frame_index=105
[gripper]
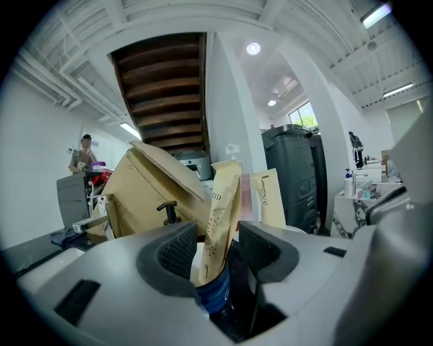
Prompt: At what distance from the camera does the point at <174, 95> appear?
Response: About 133.7 cm.

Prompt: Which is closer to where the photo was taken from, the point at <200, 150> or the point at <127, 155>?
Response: The point at <127, 155>.

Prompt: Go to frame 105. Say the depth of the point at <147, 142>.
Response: About 186.3 cm.

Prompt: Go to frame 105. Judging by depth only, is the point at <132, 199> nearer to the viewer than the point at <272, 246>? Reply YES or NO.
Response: NO.

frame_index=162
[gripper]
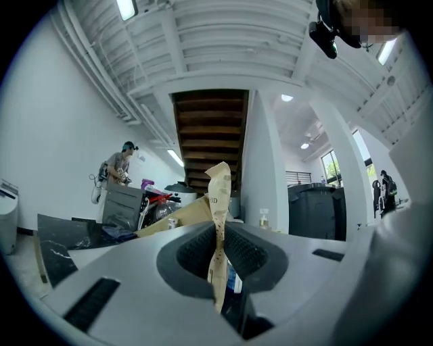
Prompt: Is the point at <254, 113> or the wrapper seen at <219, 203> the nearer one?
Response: The wrapper seen at <219, 203>.

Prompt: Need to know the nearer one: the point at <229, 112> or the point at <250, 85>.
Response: The point at <250, 85>.

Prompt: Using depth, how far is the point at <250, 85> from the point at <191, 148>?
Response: About 155.8 cm.

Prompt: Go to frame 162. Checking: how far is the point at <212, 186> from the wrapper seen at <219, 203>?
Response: About 2.0 cm.

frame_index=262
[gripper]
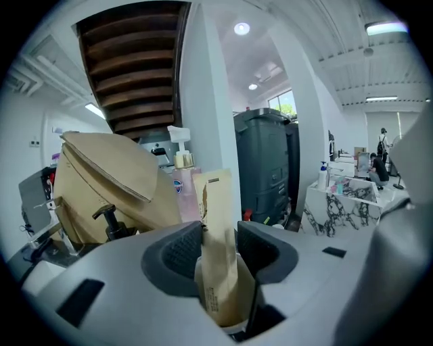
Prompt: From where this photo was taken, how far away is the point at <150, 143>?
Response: About 97.5 cm.

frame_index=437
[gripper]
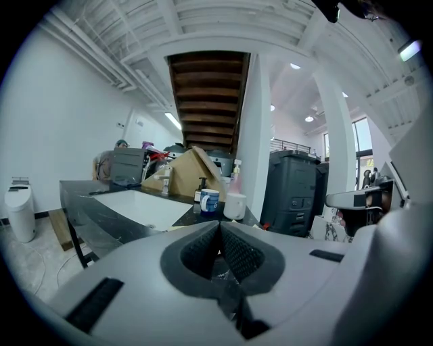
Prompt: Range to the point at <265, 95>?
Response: About 81.3 cm.

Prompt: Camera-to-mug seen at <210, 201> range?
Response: About 37.6 cm.

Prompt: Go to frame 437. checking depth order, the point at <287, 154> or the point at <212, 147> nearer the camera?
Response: The point at <287, 154>.

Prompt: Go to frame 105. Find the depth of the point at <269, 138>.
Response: About 70.3 cm.

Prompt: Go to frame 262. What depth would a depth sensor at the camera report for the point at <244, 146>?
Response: About 69.4 cm.

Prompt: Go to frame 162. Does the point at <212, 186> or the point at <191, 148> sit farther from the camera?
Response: The point at <191, 148>.

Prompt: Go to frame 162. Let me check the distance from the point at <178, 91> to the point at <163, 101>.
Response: About 29.1 cm.

